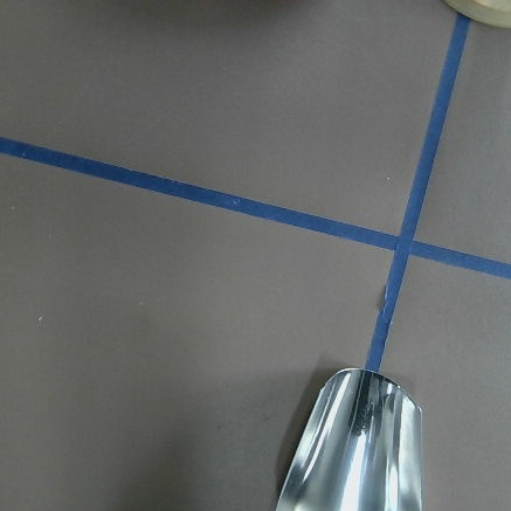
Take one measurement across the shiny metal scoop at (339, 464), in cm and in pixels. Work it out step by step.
Physical span: about 8.8 cm
Edge pixels: (291, 464), (420, 464)
Span in the image = 420 - 291 = 129 px
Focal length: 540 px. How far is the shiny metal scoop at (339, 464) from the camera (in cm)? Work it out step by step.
Depth = focal length * physical span / span in the image = 540 * 8.8 / 129 = 36.8 cm
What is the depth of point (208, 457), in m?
0.37
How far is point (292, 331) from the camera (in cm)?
36.6
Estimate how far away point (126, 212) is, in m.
0.35
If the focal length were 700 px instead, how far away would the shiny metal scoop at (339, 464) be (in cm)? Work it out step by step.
Depth = focal length * physical span / span in the image = 700 * 8.8 / 129 = 47.8 cm
